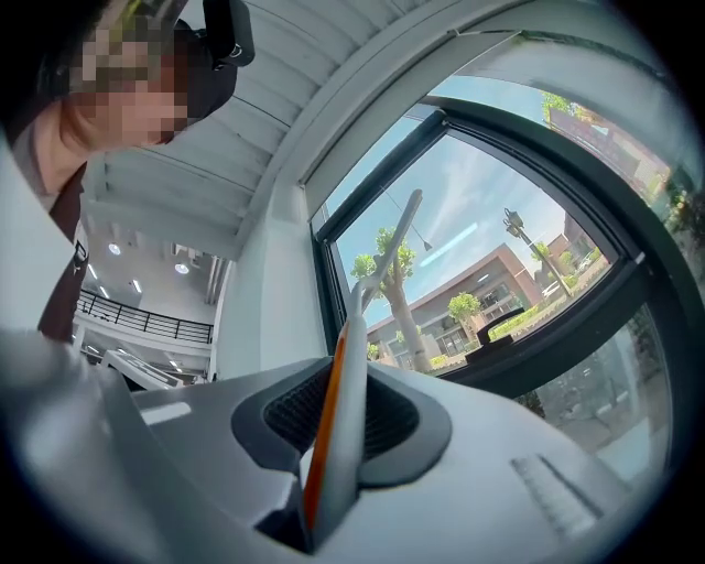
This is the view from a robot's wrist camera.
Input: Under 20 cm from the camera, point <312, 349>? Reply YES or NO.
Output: NO
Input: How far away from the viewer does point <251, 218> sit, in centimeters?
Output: 146.8 cm, roughly.
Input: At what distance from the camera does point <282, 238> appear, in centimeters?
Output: Around 76.2 cm.
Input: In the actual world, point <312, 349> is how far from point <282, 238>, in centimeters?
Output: That's roughly 53.0 cm.
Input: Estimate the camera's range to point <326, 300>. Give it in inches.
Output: Depth: 27.6 in.
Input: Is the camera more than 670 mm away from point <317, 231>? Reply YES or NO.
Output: YES
